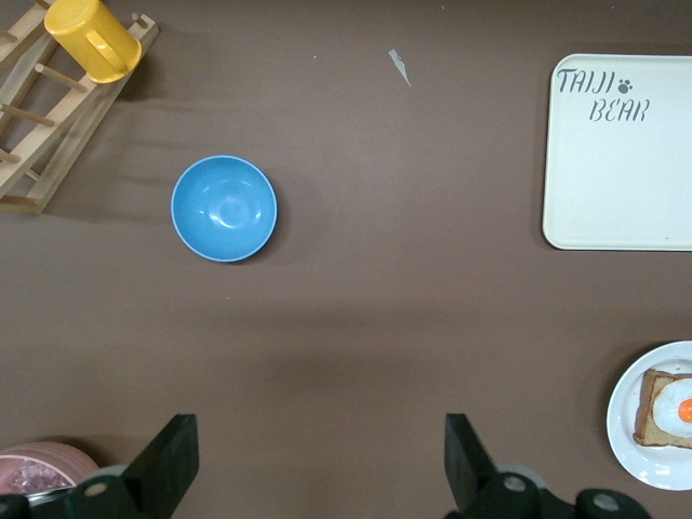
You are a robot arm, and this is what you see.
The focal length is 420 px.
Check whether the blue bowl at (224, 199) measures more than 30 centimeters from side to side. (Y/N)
N
